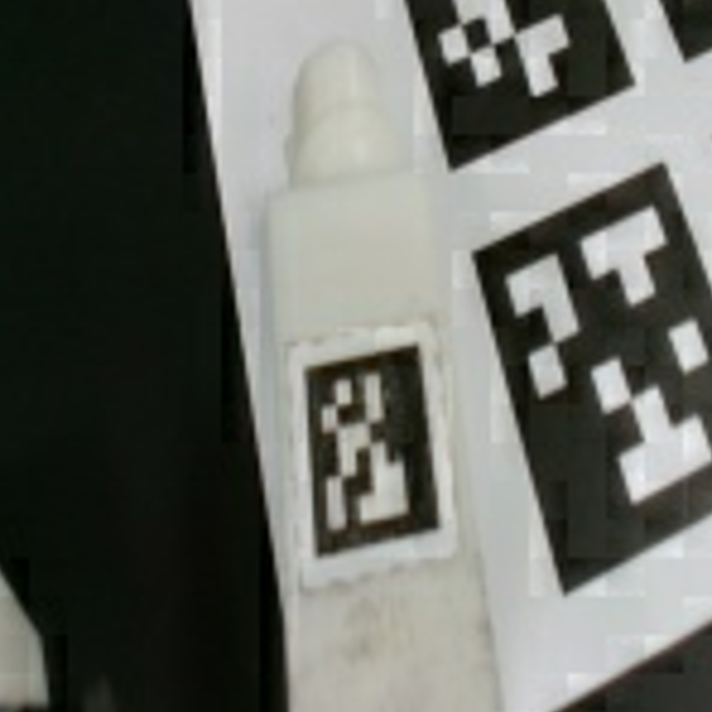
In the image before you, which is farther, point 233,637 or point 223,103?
point 223,103

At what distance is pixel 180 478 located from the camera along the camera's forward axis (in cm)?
15.6

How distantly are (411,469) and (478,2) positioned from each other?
0.097 metres

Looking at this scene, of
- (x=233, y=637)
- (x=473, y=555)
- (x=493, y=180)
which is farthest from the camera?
(x=493, y=180)

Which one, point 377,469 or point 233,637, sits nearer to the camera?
point 377,469

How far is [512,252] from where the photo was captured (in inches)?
6.70

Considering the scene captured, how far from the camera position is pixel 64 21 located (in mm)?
196

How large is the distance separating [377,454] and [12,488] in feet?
0.266

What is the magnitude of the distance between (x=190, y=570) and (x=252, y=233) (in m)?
0.047

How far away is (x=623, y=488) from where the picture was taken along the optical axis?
0.152 metres

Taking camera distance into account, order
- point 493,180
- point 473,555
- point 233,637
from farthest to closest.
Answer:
point 493,180 > point 233,637 > point 473,555

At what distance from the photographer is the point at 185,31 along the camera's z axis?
19.4cm

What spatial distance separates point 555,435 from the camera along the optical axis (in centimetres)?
15.6

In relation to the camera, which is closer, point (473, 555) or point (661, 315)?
point (473, 555)

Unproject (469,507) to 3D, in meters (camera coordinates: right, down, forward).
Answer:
(0.018, 0.013, 0.119)

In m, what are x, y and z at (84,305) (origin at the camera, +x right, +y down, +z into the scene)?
(-0.060, -0.006, 0.170)

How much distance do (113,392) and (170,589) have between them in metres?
0.030

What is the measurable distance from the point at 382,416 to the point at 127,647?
5.8 cm

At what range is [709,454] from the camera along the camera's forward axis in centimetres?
15.3

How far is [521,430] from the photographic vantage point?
0.514ft

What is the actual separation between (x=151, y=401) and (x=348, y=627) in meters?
0.066

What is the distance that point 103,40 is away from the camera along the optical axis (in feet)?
0.636

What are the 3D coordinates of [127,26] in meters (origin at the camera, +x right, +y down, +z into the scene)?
(-0.058, -0.047, 0.195)
